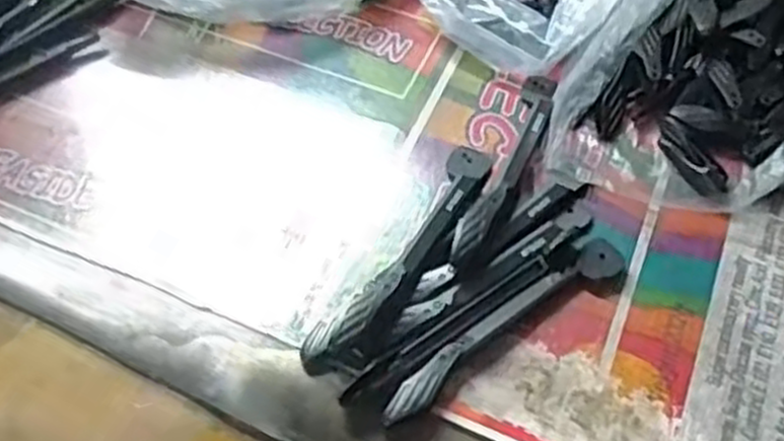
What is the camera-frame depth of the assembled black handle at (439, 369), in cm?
28.6
